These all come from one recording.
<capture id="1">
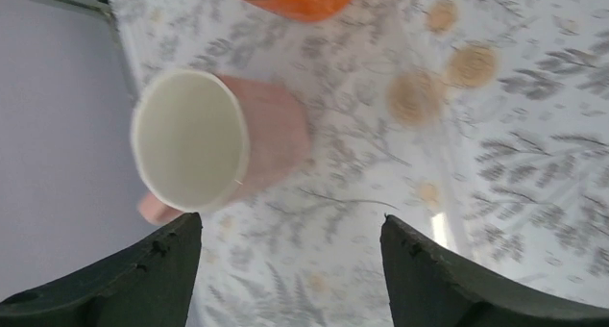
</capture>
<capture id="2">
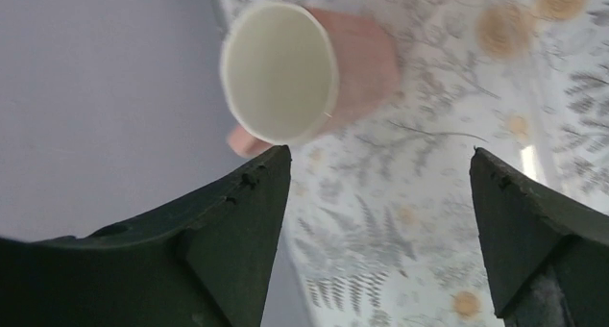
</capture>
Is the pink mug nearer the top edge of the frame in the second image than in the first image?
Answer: Yes
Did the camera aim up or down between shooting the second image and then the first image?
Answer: Up
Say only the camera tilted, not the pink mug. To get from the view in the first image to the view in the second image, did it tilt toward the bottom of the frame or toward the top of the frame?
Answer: Toward the bottom of the frame
